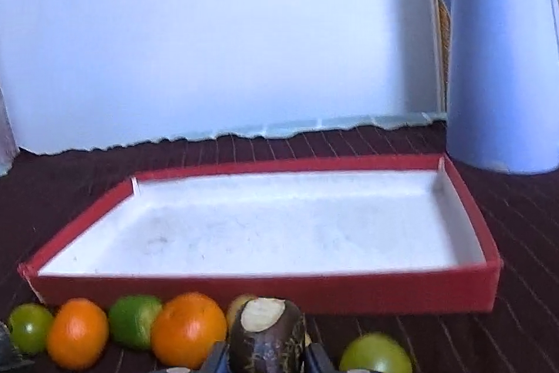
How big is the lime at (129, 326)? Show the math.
True size ≈ 3.2 cm
Endpoints: (124, 346), (139, 294)
Size in the image = √((139 − 124)² + (346 − 294)²) = 54 px
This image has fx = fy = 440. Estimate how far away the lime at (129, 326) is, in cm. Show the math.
Depth = focal length × true size / size in the image = 440 × 3.2 / 54 = 26.1 cm
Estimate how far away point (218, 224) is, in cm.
38.7
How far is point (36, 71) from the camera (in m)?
1.047
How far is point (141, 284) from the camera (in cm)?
25.9
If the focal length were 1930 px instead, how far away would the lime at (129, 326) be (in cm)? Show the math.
Depth = focal length × true size / size in the image = 1930 × 3.2 / 54 = 114.4 cm
